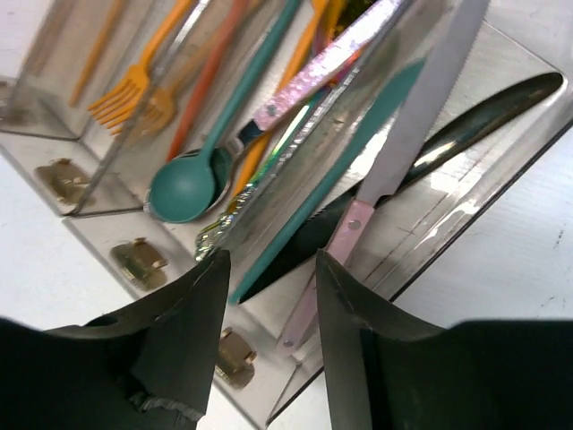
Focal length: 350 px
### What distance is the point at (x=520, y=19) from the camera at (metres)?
0.171 m

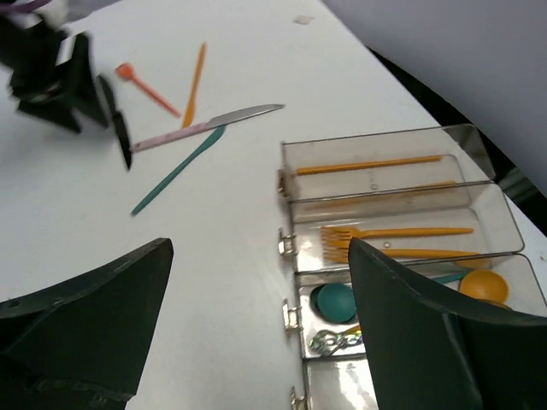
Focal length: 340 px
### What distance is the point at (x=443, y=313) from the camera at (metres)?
0.070 m

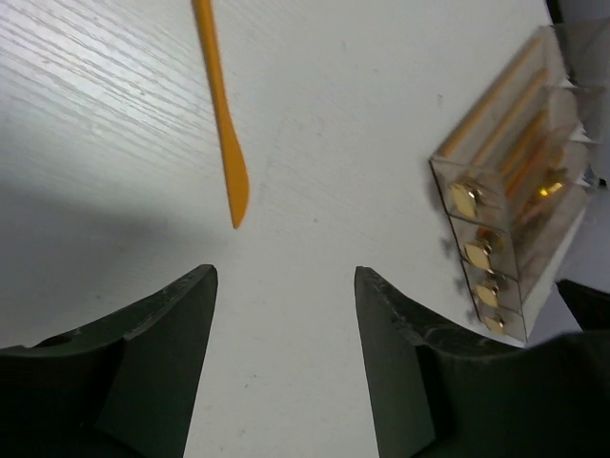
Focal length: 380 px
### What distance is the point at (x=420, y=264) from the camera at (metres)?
0.395 m

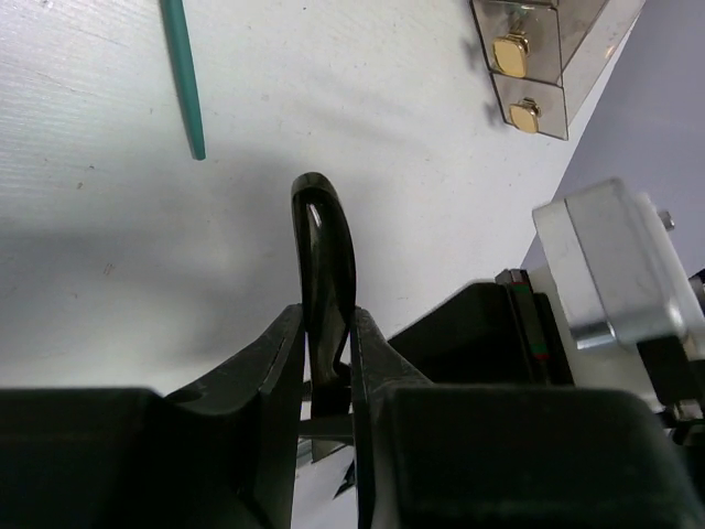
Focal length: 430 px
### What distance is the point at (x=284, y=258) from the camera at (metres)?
0.304 m

